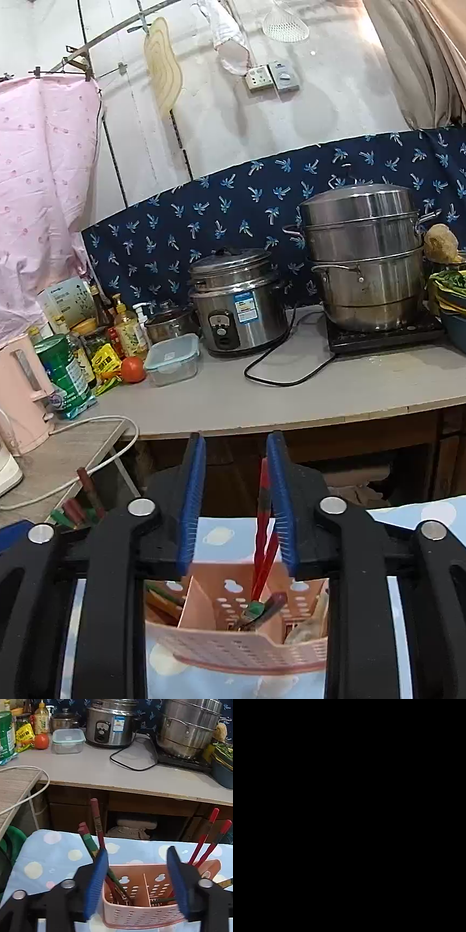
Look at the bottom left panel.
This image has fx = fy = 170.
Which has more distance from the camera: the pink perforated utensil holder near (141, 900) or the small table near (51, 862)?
The small table.
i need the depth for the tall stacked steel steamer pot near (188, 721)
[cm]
59.1 centimeters.
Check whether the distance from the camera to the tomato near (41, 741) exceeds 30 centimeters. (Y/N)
Y.
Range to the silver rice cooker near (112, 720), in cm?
68.0 centimeters.
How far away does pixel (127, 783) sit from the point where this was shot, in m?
0.585 meters.
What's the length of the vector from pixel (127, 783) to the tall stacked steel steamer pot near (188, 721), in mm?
373 millimeters.
